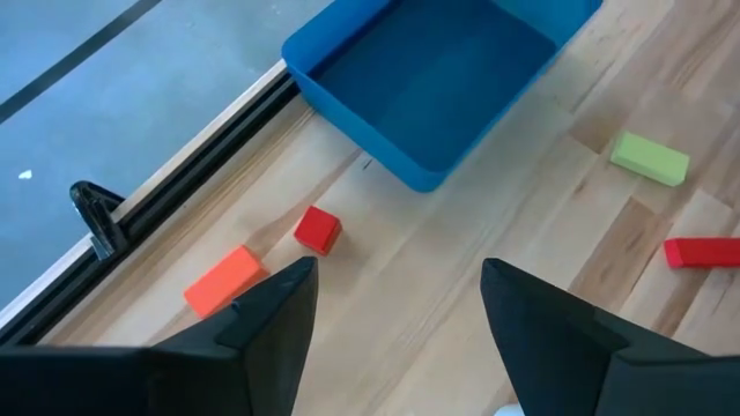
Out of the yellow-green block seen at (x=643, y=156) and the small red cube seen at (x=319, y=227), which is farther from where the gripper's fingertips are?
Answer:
yellow-green block
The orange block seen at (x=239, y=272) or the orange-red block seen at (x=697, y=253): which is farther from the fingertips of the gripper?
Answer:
orange-red block
